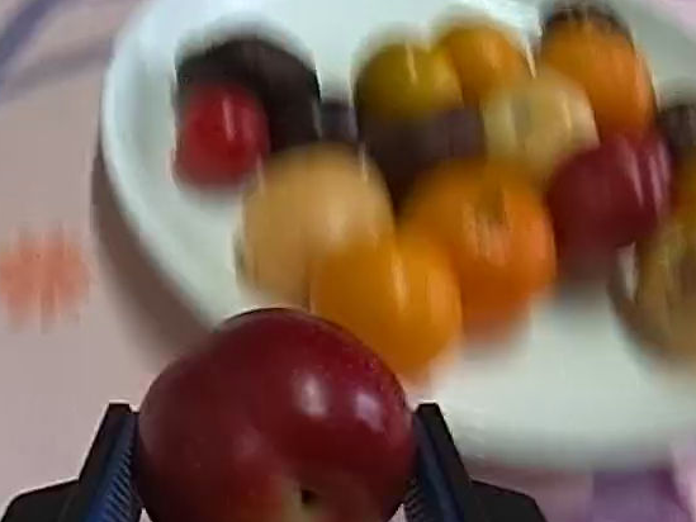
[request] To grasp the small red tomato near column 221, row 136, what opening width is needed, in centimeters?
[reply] 2.8 cm
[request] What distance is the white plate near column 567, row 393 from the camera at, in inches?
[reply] 8.0 in
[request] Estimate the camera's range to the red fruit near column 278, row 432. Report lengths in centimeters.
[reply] 9.8 cm
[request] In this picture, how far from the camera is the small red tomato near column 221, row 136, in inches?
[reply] 9.1 in
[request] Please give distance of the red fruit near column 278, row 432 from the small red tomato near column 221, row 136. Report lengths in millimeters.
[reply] 144 mm
